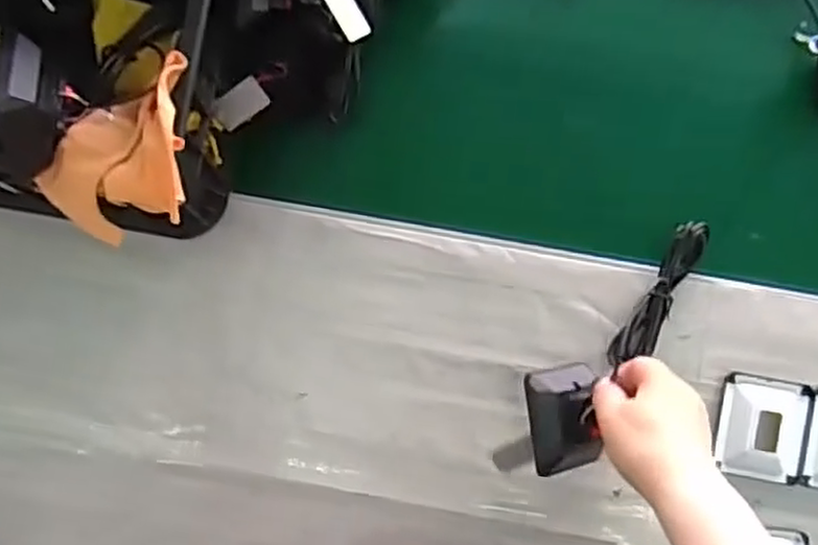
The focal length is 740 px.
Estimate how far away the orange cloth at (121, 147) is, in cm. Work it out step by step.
Opposite edges: (172, 49), (172, 224)
Physical size ≈ 11.3 cm
Apparent size = 224 − 49 = 175 px
Distance = focal length × physical size / apparent size = 740 × 11.3 / 175 = 47.8 cm
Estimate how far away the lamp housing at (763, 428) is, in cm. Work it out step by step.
Opposite edges: (769, 379), (752, 478)
Physical size ≈ 7.8 cm
Apparent size = √((769 − 752)² + (478 − 379)²) = 100 px
Distance = focal length × physical size / apparent size = 740 × 7.8 / 100 = 57.7 cm
